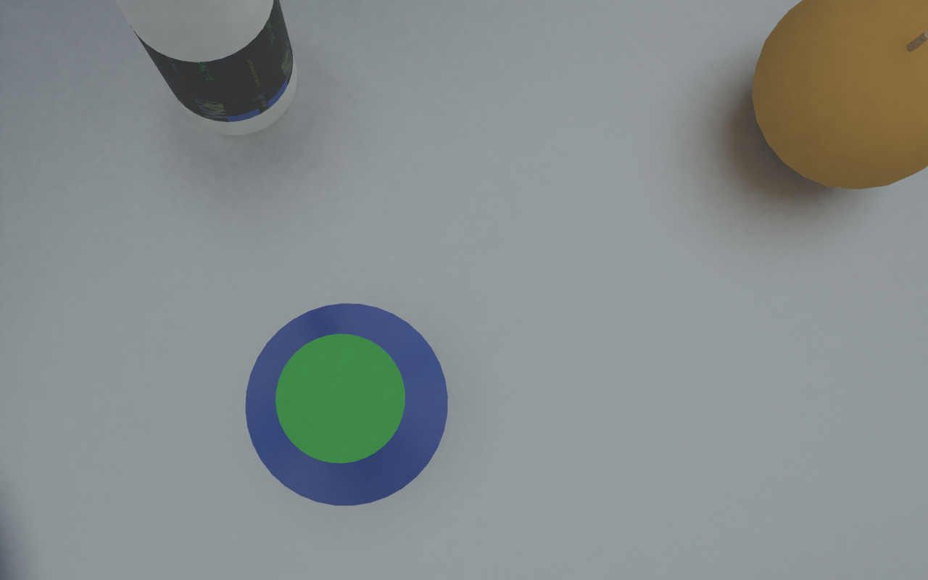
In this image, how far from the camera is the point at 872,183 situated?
0.322m

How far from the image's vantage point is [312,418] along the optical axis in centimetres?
22.4

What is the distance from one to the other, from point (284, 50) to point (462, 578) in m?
0.185

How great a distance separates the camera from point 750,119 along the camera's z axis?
1.179ft

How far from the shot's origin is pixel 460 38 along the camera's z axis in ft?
1.168

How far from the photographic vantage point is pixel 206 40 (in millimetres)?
265

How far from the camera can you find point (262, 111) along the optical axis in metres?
0.330

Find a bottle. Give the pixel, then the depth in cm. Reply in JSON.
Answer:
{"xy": [346, 404], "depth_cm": 22.5}

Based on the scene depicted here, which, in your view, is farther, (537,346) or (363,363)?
(537,346)

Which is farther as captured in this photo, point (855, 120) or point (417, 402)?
point (855, 120)

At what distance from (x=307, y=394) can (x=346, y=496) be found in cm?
3.9

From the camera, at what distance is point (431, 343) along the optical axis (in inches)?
13.32

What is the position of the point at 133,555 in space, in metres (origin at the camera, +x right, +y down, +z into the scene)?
(-0.110, 0.088, 0.320)

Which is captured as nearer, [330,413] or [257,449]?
[330,413]

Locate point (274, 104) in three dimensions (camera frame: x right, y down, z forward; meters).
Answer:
(-0.065, -0.064, 0.333)

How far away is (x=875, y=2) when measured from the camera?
30.3 centimetres

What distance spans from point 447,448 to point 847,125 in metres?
0.168

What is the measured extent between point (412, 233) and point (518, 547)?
0.115 meters
